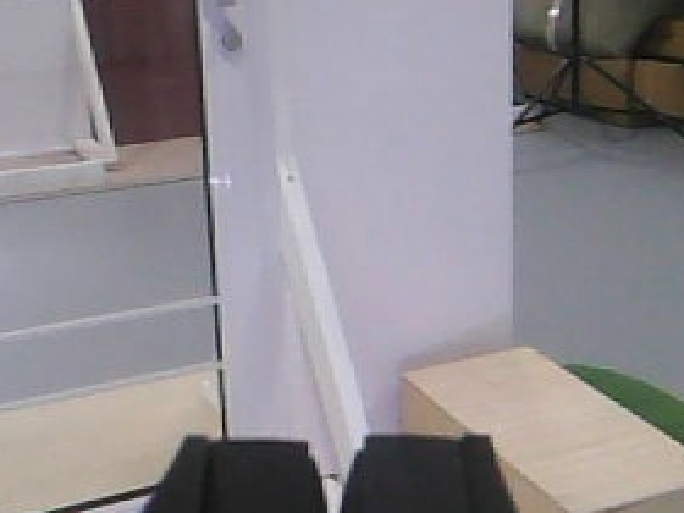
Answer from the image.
How long would a straight line from point (42, 13) to the white pillar at (370, 47) be, in m?
0.5 m
what's the real distance point (94, 140) to point (619, 450)
(Unit: m)
0.8 m
i need the depth for point (94, 140)
(Unit: m)
1.7 m
Tell me how far into the scene the white pillar at (370, 47) sits, measured from the camera. (Unit: m)
1.8 m
Checking: how far is point (619, 450) from my camera right now, in m?
1.7 m
Point (294, 98) — depth, in m?
1.8 m
